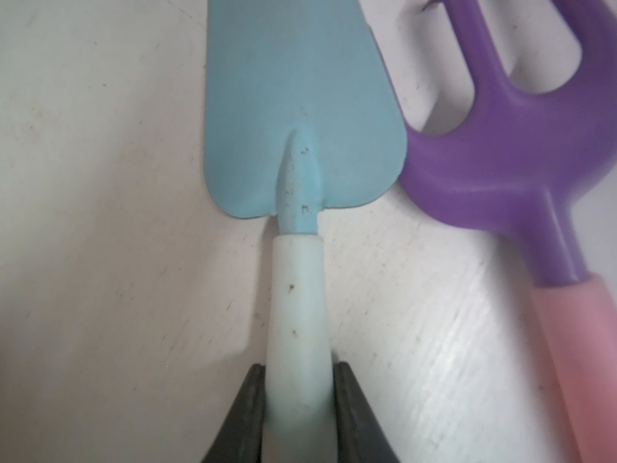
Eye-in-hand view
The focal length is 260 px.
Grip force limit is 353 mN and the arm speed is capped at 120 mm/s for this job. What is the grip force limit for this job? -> 353 mN
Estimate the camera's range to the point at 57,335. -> That's 0.108m.
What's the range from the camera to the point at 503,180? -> Close to 0.078m.
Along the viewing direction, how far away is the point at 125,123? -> It's roughly 0.111m from the lens.
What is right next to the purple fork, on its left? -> The blue trowel.
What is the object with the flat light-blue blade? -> It is a small garden trowel.
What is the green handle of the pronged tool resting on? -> The pronged tool's handle is pink, not green, and it rests on a whitish surface.
